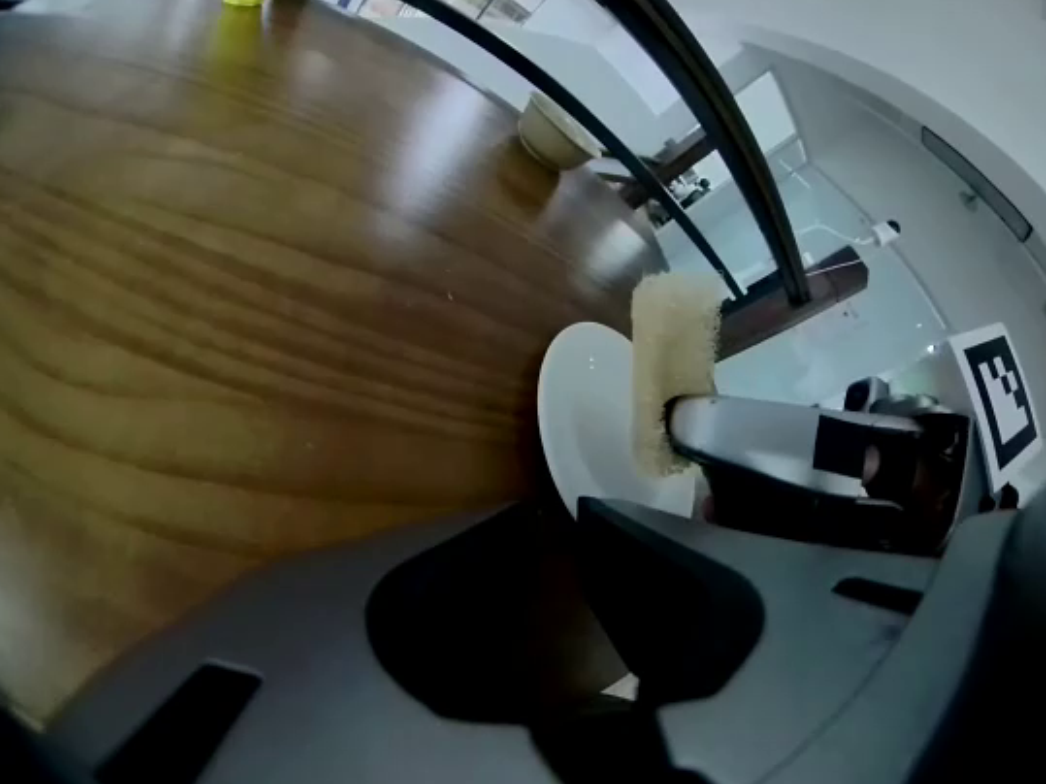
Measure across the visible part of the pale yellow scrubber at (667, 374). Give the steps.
Actual size ≈ 3.5 cm
Edges: (632, 371), (714, 379)
Size in pixels = √((714 − 632)² + (379 − 371)²) = 82 px
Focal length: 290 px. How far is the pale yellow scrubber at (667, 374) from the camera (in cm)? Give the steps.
Distance from the camera = focal length × actual size ÷ size in pixels = 290 × 3.5 ÷ 82 = 12.4 cm
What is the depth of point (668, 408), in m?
0.117
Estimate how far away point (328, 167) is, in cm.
11.4
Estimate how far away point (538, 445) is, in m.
0.141
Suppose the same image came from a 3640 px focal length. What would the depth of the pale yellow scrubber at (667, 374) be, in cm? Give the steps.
Distance from the camera = focal length × actual size ÷ size in pixels = 3640 × 3.5 ÷ 82 = 155.4 cm
